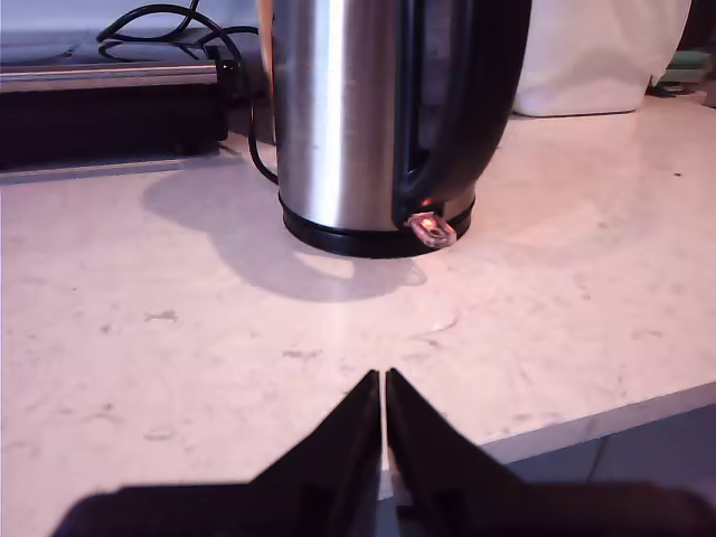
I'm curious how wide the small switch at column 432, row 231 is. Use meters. Roughly 0.020 m.
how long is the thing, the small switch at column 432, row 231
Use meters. Roughly 0.029 m.
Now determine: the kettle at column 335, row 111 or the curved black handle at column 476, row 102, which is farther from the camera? The kettle.
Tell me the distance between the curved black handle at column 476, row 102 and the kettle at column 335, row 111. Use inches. Roughly 3.8 in.
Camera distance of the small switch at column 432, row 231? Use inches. Roughly 12.4 in.
